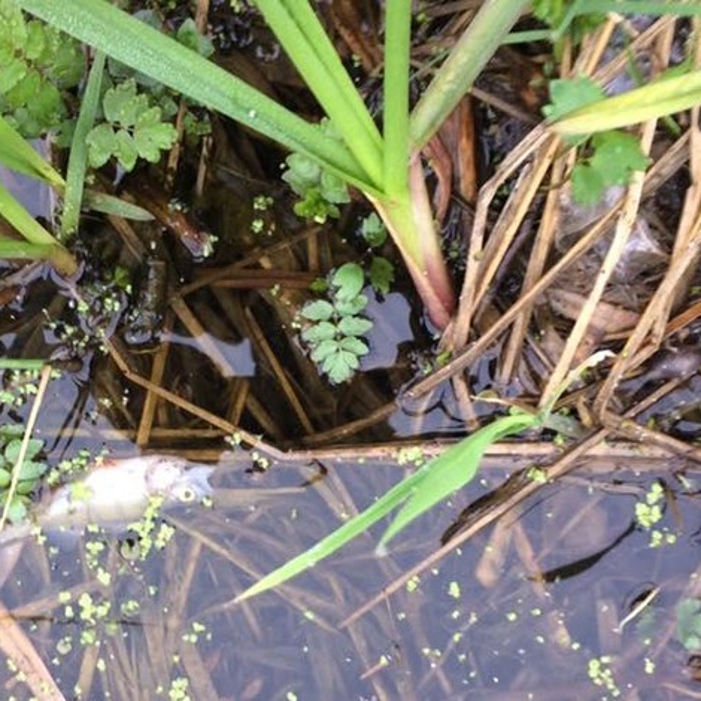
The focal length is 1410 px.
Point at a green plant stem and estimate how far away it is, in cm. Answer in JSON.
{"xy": [81, 146], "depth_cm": 63.4}
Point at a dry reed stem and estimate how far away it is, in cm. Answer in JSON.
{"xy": [697, 242], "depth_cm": 60.1}
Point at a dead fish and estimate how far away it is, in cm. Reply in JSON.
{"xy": [102, 503], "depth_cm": 69.6}
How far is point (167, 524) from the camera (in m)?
0.697
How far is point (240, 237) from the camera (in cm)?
69.2
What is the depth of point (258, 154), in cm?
69.0
